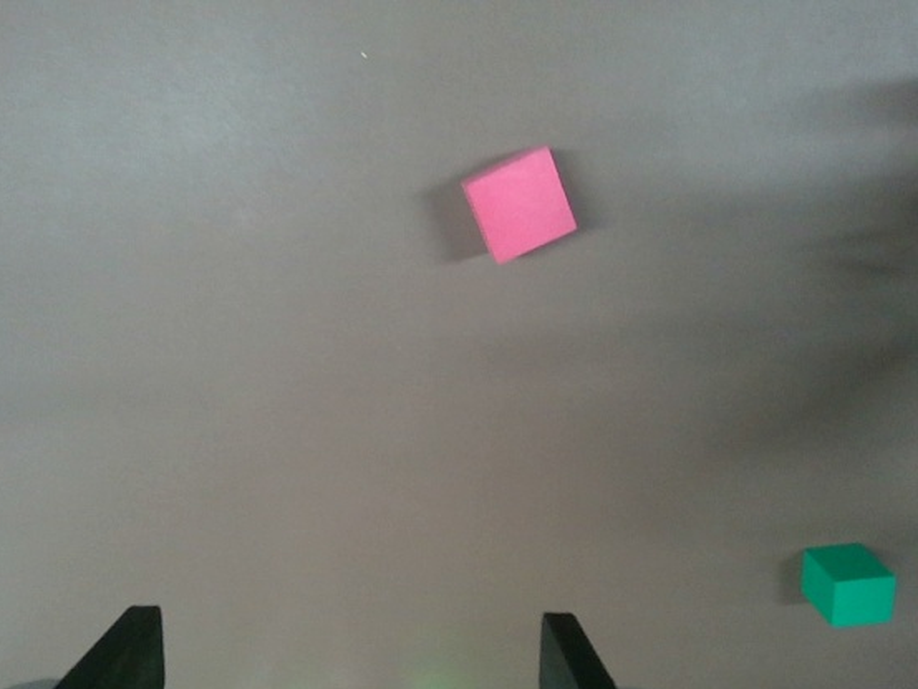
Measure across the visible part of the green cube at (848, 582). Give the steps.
Actual span ~ 6.9 cm
Endpoints: (845, 545), (853, 625)
Span in pixels = sqrt((853 - 845)**2 + (625 - 545)**2) = 80 px
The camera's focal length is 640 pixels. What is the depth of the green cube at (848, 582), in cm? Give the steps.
Depth = focal length * actual span / span in pixels = 640 * 6.9 / 80 = 55.2 cm
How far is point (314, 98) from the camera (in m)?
0.474
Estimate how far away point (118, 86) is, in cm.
47.7
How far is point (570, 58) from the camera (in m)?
0.455
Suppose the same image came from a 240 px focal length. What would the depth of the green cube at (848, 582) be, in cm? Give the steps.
Depth = focal length * actual span / span in pixels = 240 * 6.9 / 80 = 20.7 cm
